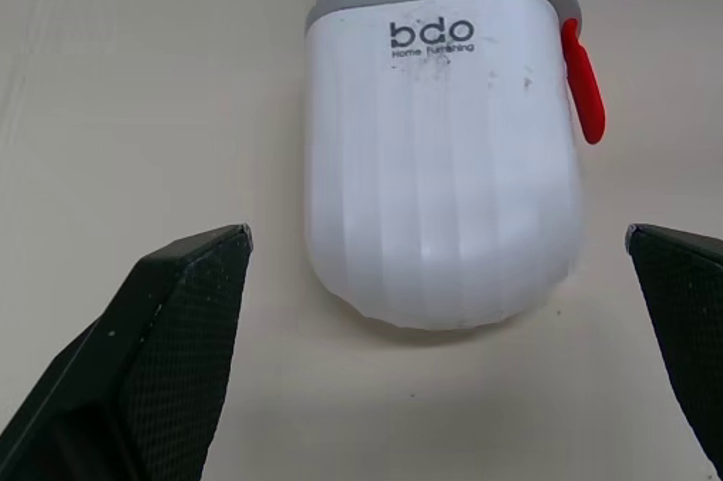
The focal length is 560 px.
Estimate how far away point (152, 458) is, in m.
0.063
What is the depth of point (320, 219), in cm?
11.9
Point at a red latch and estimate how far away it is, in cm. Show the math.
Position in the image: (581, 77)
Edges: (566, 23), (599, 139)
Apparent size = sqrt((599 - 566)^2 + (139 - 23)^2) = 121 px
Actual size: about 3.1 cm
Distance from the camera = focal length * actual size / apparent size = 560 * 3.1 / 121 = 14.3 cm
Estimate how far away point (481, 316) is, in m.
0.121
